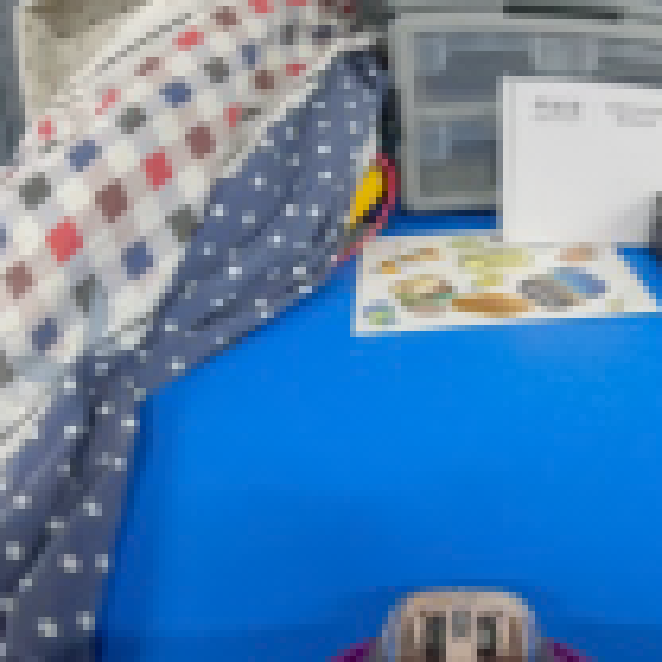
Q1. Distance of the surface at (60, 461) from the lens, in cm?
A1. 27.1 centimeters

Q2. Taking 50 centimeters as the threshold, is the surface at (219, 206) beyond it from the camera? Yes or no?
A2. no

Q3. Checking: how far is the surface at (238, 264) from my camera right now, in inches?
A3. 14.7 inches

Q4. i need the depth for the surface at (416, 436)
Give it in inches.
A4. 11.3 inches

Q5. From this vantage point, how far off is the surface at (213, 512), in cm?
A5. 26.9 centimeters

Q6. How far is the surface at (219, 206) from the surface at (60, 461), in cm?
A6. 18.5 centimeters

